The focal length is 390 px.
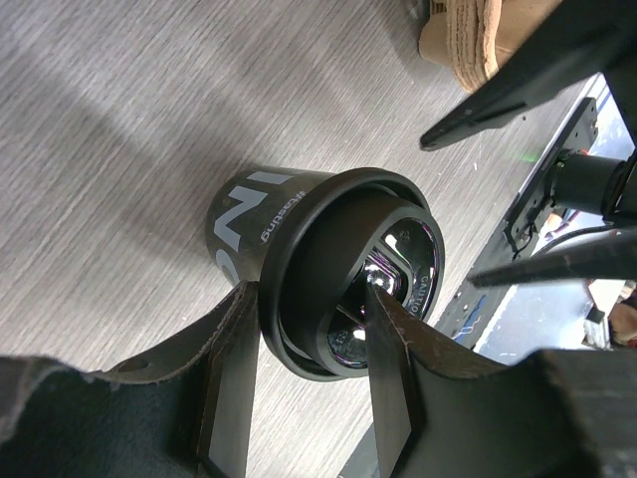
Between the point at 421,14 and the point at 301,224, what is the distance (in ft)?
0.687

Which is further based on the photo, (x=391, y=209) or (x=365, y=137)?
(x=365, y=137)

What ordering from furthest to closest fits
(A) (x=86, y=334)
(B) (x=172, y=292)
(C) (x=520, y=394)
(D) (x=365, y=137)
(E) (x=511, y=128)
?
(E) (x=511, y=128), (D) (x=365, y=137), (B) (x=172, y=292), (A) (x=86, y=334), (C) (x=520, y=394)

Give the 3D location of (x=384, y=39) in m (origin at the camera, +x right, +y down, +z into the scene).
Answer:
(0.041, -0.128, 0.246)

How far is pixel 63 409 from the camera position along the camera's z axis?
0.037 metres

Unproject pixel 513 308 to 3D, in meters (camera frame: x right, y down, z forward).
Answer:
(0.257, 0.089, 0.516)

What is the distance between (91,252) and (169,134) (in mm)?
65

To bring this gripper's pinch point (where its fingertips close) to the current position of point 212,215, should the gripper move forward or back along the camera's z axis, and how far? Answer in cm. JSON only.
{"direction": "forward", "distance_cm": 5.0}

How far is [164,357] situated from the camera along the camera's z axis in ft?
0.252

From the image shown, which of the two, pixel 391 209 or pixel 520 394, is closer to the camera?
pixel 520 394

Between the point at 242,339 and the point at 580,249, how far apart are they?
119mm

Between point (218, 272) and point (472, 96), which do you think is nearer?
point (472, 96)

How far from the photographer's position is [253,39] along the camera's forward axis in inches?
7.65

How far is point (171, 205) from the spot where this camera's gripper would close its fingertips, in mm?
92

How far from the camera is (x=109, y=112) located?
0.166 meters

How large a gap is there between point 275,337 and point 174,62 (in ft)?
0.429

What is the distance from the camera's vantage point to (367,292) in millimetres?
131

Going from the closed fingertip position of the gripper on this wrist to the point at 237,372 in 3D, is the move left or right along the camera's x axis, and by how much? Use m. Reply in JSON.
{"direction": "left", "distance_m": 0.017}

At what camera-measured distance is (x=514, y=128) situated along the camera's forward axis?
38.1 cm

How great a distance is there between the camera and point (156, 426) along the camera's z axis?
5.5 centimetres

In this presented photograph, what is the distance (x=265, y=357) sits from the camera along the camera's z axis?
0.268m

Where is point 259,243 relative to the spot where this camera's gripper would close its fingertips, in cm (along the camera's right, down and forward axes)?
(-2.0, -1.7, 0.4)

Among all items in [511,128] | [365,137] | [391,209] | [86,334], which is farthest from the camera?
[511,128]

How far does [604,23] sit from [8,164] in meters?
0.209

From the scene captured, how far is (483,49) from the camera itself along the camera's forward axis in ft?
0.686

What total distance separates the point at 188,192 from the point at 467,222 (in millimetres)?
278

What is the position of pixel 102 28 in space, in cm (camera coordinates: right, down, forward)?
(-8.7, -8.5, 15.5)
